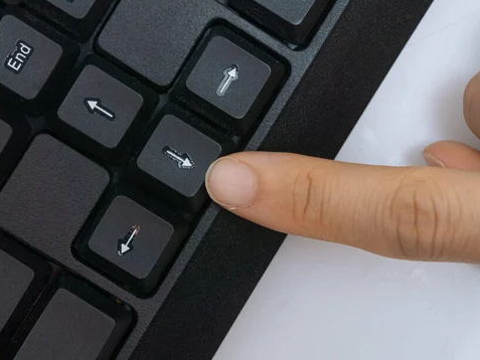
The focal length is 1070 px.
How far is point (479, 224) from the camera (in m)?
0.221
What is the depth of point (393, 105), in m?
0.248
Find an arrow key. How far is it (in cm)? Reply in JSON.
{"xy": [230, 80], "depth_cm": 21.5}
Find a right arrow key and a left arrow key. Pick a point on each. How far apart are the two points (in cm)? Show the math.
Right arrow key: pixel (178, 162), depth: about 21.5 cm
Left arrow key: pixel (103, 111), depth: about 21.4 cm
Gap across the image: about 1.8 cm
Depth gap = 21.5 - 21.4 = 0.1 cm
Total distance = sqrt(gap across the image^2 + depth gap^2) = sqrt(1.8^2 + 0.1^2) = 1.8 cm
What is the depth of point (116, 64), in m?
0.217
